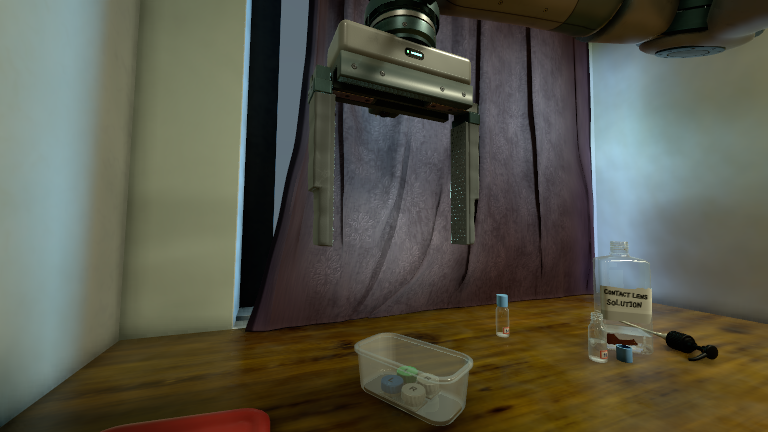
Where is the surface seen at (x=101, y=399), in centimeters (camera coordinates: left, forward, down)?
(37.5, 38.2, 24.3)

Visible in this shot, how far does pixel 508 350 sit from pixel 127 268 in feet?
2.599

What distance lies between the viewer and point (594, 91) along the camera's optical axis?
46.64 inches

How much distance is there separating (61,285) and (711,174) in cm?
153.2

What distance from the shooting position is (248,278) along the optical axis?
2.664ft

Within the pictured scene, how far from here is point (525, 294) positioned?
97.5 centimetres

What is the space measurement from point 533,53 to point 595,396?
3.373 feet

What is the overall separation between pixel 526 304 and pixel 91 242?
3.546 feet

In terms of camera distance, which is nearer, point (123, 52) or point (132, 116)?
point (123, 52)

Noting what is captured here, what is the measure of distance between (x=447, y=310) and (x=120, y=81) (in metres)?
0.928

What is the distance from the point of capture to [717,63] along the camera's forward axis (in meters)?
0.858

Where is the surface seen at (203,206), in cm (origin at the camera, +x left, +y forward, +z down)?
(41.1, 65.5, -2.2)

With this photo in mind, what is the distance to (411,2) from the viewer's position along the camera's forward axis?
23.9 centimetres

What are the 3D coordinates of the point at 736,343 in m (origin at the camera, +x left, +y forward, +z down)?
(-0.752, 0.615, 0.272)

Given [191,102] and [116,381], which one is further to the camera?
[191,102]

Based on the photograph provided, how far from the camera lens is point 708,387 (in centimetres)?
43.4

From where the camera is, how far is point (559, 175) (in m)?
1.057

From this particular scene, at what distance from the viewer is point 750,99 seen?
2.612 ft

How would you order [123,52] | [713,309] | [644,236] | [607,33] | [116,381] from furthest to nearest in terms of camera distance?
[644,236] > [713,309] > [123,52] > [116,381] > [607,33]

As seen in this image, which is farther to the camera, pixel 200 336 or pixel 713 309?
pixel 713 309

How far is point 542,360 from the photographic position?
1.702ft

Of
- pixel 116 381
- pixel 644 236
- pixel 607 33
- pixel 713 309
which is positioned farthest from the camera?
pixel 644 236

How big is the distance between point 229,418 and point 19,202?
0.358m
